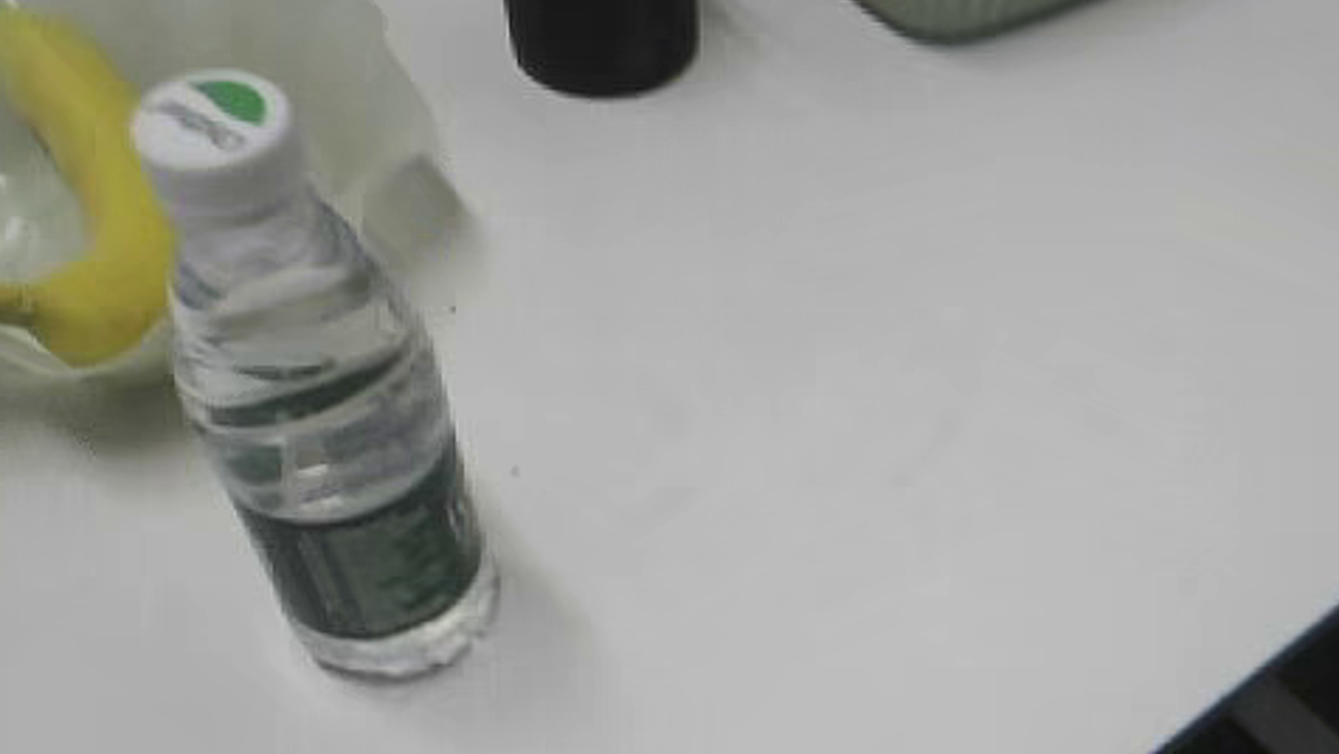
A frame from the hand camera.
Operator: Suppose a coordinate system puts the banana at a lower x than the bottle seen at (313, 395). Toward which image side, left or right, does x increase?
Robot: right
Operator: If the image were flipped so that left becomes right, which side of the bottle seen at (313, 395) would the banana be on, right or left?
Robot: right
